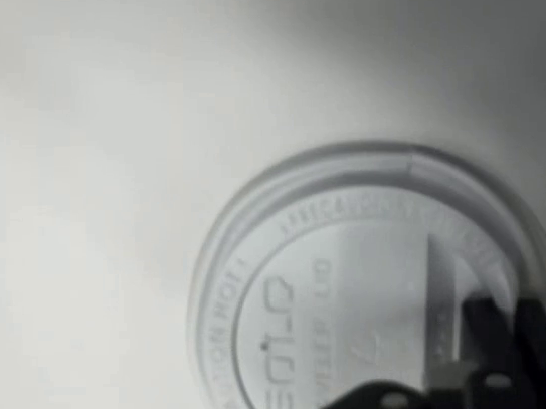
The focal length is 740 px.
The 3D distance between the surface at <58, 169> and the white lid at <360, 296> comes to 0.080 meters.
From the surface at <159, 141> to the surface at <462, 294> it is 0.081 meters.
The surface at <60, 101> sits 0.187 meters from the camera.
